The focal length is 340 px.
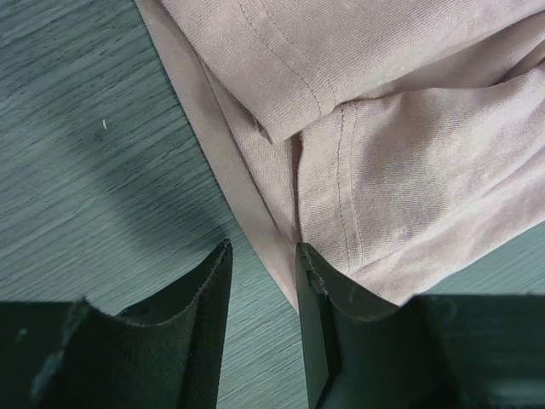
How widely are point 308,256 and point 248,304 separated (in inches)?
2.67

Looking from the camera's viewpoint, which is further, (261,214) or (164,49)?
(261,214)

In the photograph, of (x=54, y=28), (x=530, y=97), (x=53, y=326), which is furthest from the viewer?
(x=530, y=97)

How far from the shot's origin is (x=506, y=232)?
19.8 centimetres

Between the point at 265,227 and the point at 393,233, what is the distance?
2.28 inches

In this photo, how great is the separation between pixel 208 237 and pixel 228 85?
6.6cm

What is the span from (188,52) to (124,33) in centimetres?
1.9

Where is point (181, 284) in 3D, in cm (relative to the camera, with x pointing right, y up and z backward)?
(-2.6, -2.2, -9.5)

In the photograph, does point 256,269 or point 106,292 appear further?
point 256,269

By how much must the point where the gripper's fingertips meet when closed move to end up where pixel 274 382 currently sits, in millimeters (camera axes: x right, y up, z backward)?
(4, -96, -67)

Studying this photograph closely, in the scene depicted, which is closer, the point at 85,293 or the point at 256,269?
the point at 85,293

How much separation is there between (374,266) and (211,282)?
10.7 centimetres

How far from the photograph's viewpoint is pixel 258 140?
13.0 centimetres

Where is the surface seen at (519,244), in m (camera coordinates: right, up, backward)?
(0.174, -0.027, -0.233)

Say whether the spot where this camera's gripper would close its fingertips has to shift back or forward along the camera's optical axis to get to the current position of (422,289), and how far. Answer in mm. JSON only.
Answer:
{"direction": "forward", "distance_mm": 44}

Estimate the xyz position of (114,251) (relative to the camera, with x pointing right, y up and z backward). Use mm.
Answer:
(-65, -18, -135)

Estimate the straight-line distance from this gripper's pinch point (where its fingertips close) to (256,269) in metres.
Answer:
0.021

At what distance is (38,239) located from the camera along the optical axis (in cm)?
12.3

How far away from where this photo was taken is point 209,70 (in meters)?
0.112

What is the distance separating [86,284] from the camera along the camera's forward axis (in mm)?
138

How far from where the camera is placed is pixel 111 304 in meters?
0.147

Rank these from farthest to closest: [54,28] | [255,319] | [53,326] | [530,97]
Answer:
[255,319] > [530,97] > [54,28] > [53,326]

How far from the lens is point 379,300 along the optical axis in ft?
0.268

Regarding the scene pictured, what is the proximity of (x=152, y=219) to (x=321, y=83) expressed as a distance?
0.082 m

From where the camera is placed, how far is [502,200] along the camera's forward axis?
191 millimetres

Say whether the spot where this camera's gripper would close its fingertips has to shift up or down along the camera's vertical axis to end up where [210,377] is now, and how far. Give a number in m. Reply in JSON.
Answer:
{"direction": "down", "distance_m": 0.029}

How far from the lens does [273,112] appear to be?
0.109 metres
